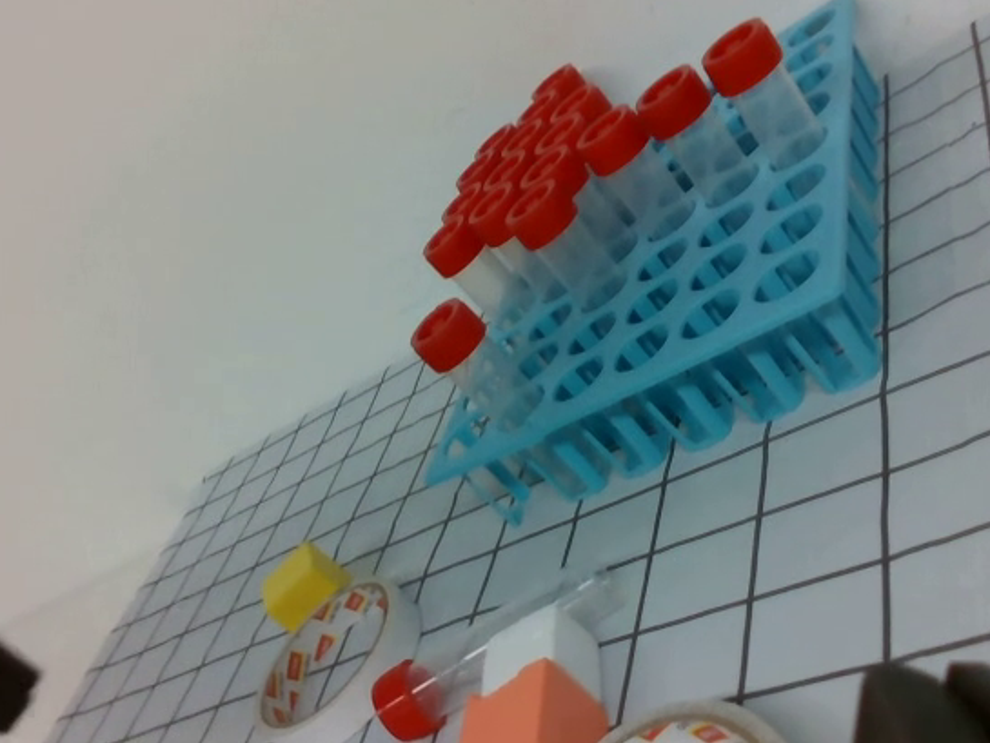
Operator: Test: the small yellow block at (307, 576) width greater than 0.089 meters? Reply YES or NO.
Robot: NO
Operator: closer to camera: the small yellow block at (307, 576) or the tape roll at (307, 718)?
Robot: the tape roll
Operator: How much distance lies between the tape roll at (307, 718) and the small yellow block at (307, 576), point to point? No need to be exact.
Robot: approximately 0.09 meters
